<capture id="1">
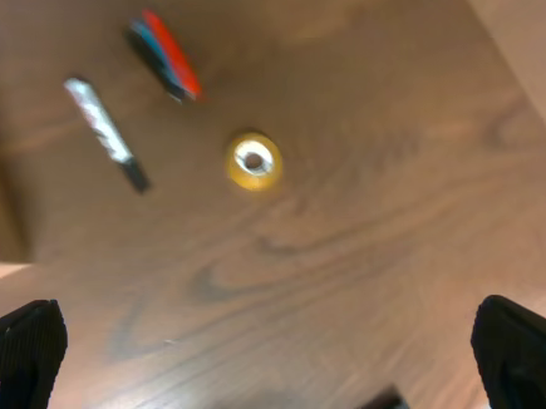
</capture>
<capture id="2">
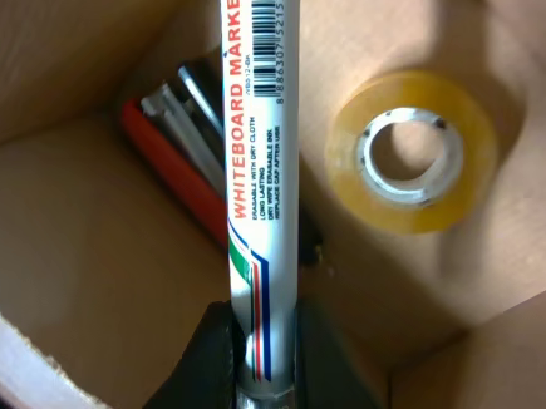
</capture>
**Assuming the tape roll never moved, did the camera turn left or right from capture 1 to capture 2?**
left

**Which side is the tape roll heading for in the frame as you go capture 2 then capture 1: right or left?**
left

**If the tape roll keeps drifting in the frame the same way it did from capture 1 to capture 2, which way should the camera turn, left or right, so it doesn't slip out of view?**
right

